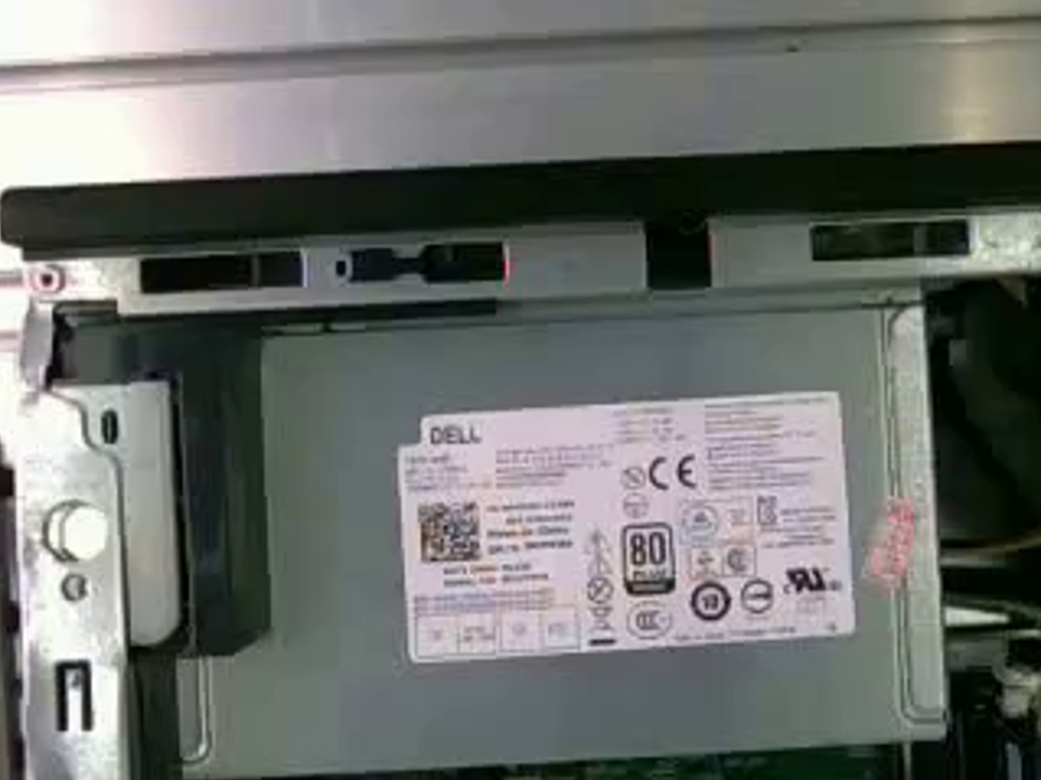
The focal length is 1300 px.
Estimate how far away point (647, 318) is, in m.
0.22
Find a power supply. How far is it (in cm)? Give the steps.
Pixel: (582, 530)
Edge pixels: (268, 549), (916, 514)
Size in pixels = sqrt((916 - 268)^2 + (549 - 514)^2) = 649 px
Real size ≈ 11.3 cm
Distance = focal length * real size / size in pixels = 1300 * 11.3 / 649 = 22.6 cm
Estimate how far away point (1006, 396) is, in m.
0.38
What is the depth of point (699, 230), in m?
0.22
